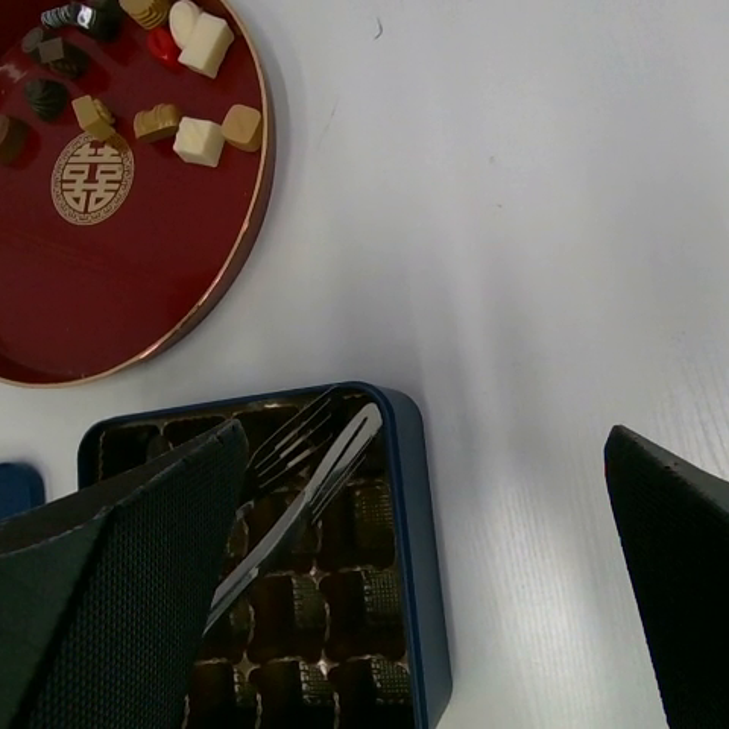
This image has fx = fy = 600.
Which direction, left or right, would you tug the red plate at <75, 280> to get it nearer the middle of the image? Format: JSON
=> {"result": "right"}
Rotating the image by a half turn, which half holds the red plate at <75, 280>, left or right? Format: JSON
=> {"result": "right"}
